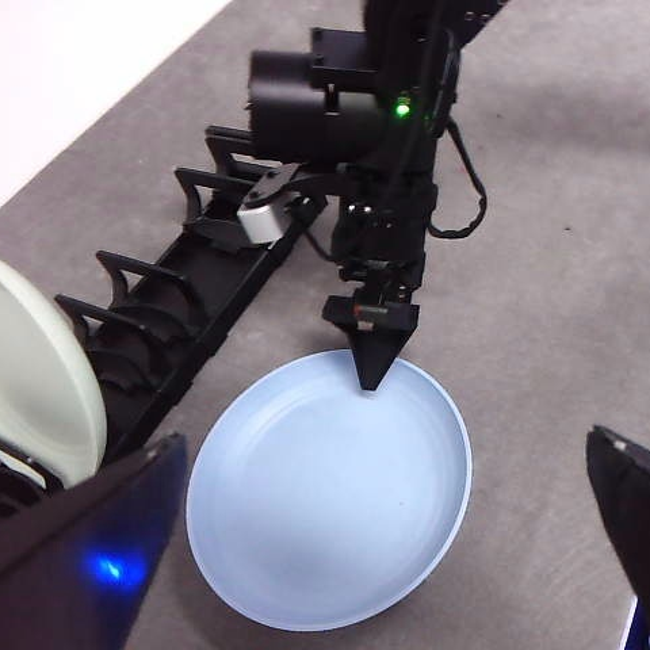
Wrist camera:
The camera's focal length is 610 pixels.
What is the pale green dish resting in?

a black rack

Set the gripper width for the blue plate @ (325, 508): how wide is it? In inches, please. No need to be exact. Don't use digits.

eight inches

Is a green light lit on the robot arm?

Yes, a small green light is glowing on the arm.

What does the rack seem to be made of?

black plastic

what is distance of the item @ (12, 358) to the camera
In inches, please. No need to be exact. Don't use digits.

eighteen inches

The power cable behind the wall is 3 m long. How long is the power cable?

The power cable is 3 m long.

